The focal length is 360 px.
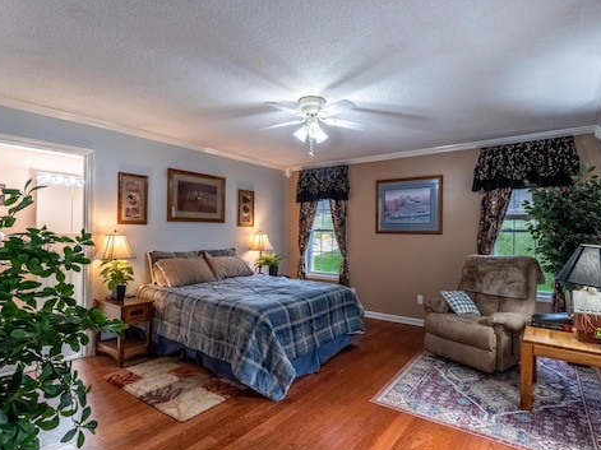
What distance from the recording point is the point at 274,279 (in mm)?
4469

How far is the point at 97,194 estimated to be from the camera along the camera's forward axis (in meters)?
3.95

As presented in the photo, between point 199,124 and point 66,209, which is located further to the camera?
point 66,209

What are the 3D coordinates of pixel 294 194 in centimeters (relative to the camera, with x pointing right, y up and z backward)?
(-9, 52, -615)

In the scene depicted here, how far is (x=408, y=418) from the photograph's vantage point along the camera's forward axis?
94.9 inches

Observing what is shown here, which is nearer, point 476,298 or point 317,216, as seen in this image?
point 476,298

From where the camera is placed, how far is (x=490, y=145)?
411cm

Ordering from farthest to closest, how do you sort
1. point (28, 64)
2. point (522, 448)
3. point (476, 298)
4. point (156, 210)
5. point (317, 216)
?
point (317, 216)
point (156, 210)
point (476, 298)
point (28, 64)
point (522, 448)

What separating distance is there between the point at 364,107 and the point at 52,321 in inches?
116

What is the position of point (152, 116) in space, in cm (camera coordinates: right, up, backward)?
(-147, 109, -374)

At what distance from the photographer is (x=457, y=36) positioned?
202 centimetres

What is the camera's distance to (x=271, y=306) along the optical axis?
3.04m

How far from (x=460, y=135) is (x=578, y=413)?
288 cm

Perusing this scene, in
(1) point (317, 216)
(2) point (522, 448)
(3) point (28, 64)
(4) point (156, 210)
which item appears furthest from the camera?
(1) point (317, 216)

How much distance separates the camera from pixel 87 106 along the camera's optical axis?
351 centimetres

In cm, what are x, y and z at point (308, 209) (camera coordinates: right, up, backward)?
(15, 25, -587)

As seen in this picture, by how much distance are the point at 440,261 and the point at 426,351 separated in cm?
133

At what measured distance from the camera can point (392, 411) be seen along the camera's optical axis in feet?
8.27

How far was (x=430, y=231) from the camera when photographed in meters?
4.60

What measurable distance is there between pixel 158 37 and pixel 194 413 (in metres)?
2.49

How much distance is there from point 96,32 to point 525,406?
12.2ft

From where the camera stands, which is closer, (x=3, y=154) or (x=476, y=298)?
(x=476, y=298)

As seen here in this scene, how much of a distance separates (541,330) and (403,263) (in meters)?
2.29
